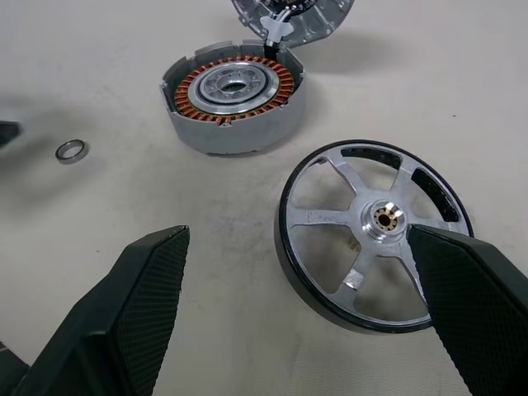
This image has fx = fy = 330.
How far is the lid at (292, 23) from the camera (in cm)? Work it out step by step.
Real size ≈ 6.6 cm
Edges: (242, 23), (341, 23)
Apparent size = 341 - 242 = 99 px
Distance from the camera = focal length · real size / apparent size = 330 · 6.6 / 99 = 22.0 cm
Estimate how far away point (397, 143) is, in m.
0.187
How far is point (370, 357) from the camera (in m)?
0.124
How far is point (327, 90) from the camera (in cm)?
22.2
